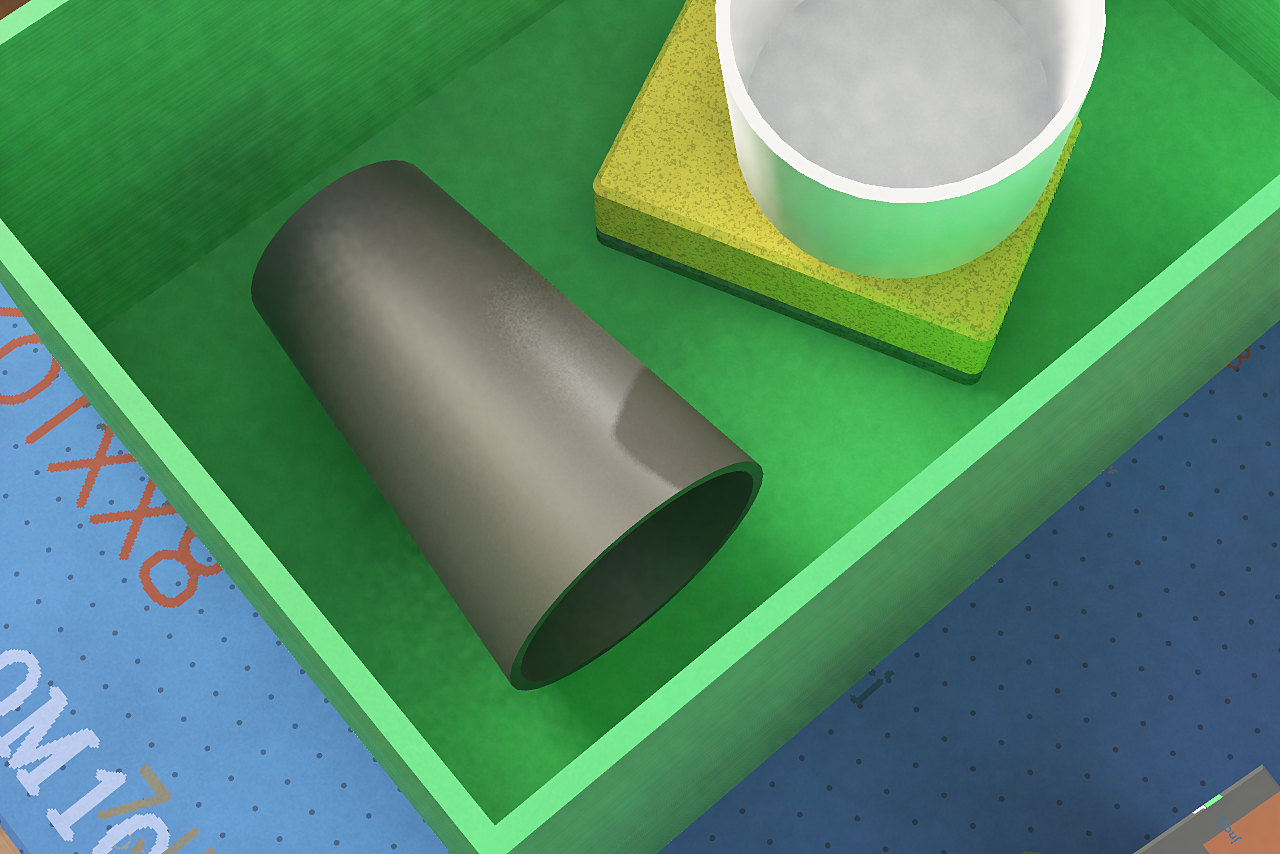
**Question:** depth from camera for the cup at column 498, row 421
a) 5 cm
b) 9 cm
c) 41 cm
d) 20 cm
**Answer:** c) 41 cm

**Question:** depth check: the spot at column 457, row 191 beyond the spot at column 689, row 788?
a) No
b) Yes
**Answer:** b) Yes

**Question:** distance from camera to the spot at column 1019, row 165?
a) 19 cm
b) 80 cm
c) 39 cm
**Answer:** c) 39 cm

**Question:** camera to the spot at column 321, row 177 distance pls
a) 31 cm
b) 52 cm
c) 85 cm
d) 140 cm
**Answer:** b) 52 cm

**Question:** What depth would a depth sensor at the camera report for the spot at column 348, row 506?
a) 30 cm
b) 76 cm
c) 48 cm
**Answer:** c) 48 cm

**Question:** Let me know the depth of the spot at column 294, row 429.
a) 49 cm
b) 103 cm
c) 11 cm
d) 23 cm
**Answer:** a) 49 cm

**Question:** Is the separation between the spot at column 198, row 793 and the camera under 30 cm?
a) No
b) Yes
**Answer:** a) No

**Question:** Between the spot at column 294, row 429 and the cup at column 498, row 421, how far is it?
a) 9 cm
b) 6 cm
**Answer:** a) 9 cm

